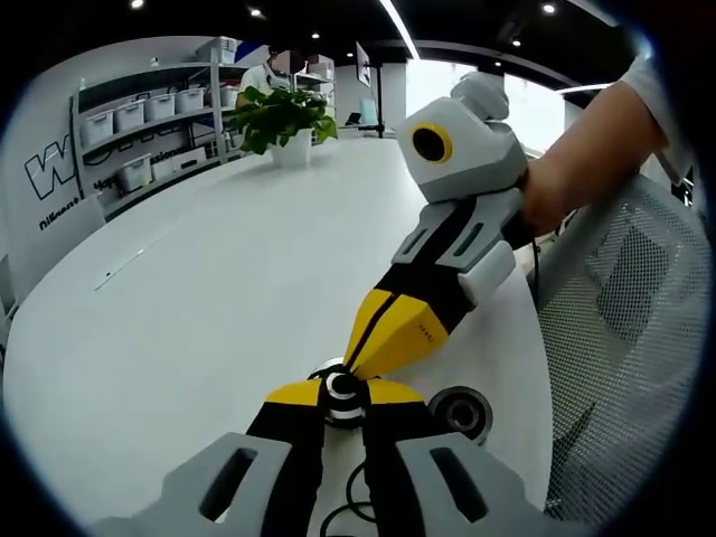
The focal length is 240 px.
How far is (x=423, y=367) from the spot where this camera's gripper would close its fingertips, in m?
0.059

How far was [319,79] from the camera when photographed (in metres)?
3.147

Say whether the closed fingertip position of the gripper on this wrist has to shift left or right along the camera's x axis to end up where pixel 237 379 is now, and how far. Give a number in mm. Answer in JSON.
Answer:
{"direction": "left", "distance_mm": 85}

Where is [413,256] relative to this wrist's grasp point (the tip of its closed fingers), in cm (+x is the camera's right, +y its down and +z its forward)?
(3.3, -6.8, 2.2)

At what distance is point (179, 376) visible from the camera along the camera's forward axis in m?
0.136

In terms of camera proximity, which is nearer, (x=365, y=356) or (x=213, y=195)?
(x=365, y=356)

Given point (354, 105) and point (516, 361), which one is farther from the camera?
point (354, 105)

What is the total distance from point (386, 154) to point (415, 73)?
504.9cm

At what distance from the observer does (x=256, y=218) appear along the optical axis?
367 mm

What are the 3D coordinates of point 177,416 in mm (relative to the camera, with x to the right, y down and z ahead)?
(-123, 102, 108)

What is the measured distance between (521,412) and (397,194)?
41.9 centimetres

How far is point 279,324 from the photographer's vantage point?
0.184m

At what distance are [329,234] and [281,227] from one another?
0.261 feet

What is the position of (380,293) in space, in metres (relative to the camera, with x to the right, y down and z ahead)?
(0.016, 0.012, 0.133)

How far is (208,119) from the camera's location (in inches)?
78.95

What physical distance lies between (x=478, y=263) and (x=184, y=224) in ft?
1.628

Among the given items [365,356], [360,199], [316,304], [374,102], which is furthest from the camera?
[374,102]

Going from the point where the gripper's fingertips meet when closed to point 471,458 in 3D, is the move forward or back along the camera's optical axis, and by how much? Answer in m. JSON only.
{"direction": "back", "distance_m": 0.070}

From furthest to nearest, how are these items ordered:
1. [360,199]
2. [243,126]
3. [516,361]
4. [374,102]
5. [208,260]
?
[374,102] → [243,126] → [360,199] → [208,260] → [516,361]

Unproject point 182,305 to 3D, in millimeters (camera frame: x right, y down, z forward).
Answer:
(-176, 35, 199)

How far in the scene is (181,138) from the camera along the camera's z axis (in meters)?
1.875

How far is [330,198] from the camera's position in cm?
42.6

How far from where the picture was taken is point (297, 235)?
1.016 feet

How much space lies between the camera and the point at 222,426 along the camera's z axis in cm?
11.1

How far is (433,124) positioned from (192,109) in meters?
2.462

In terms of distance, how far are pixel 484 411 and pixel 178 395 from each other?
0.206 m

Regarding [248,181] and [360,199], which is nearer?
[360,199]
